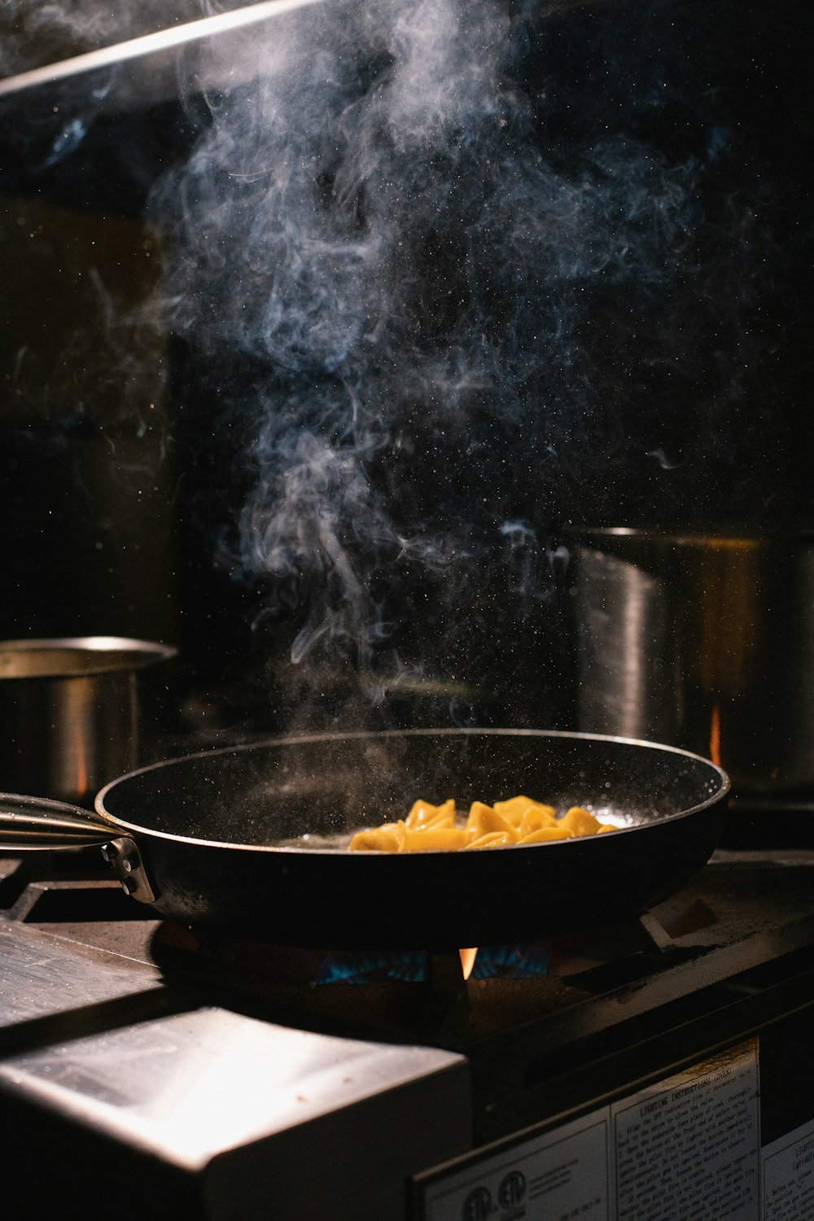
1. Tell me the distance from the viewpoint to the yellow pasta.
The camera's distance to the yellow pasta comes out to 82.2 cm.
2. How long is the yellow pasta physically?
A ruler laid along the yellow pasta would read about 12.2 cm.
